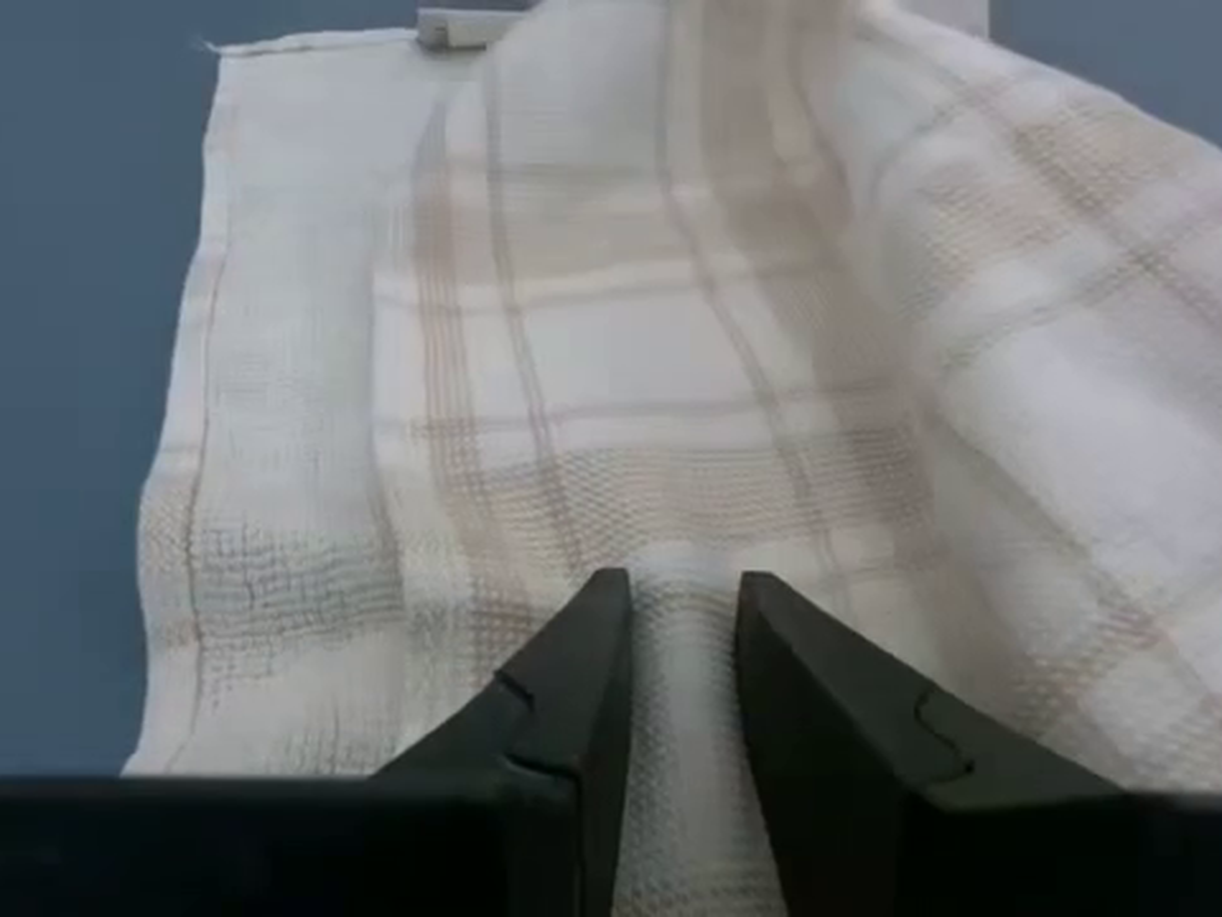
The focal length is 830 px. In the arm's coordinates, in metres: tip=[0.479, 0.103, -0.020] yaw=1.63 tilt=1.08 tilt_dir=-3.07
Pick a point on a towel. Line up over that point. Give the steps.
Towel: pixel (675, 610)
Spot straight below the gripper: (691, 602)
Gap right in the image: about -0.002 m
Gap up in the image: about -0.002 m
Image right, in the arm's axes = (cos(yaw), sin(yaw)) = (cos(1.63), sin(1.63)) = (-0.059, 0.998)
Image up, in the arm's axes = (-sin(yaw), cos(yaw)) = (-0.998, -0.059)
Move = gap right * image right + gap up * image up = -0.002 * (-0.059, 0.998) + (-0.002) * (-0.998, -0.059) = (0.002, -0.002) m
New position = tip + move = (0.479, 0.103) + (0.002, -0.002) = (0.481, 0.101) m
Distance to move = sqrt(0.002^2 + (-0.002)^2) = 0.003 m
Lined up already (within 0.02 m)? 0.003 < 0.02, so yes
